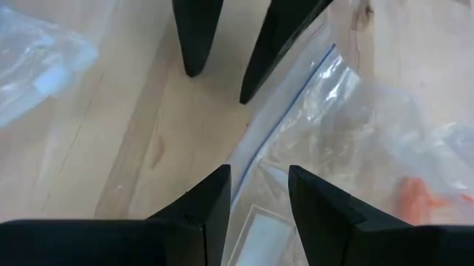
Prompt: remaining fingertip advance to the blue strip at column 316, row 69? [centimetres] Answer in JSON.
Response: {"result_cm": 7.0}

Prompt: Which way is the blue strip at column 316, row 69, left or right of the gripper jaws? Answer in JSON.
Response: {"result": "right"}

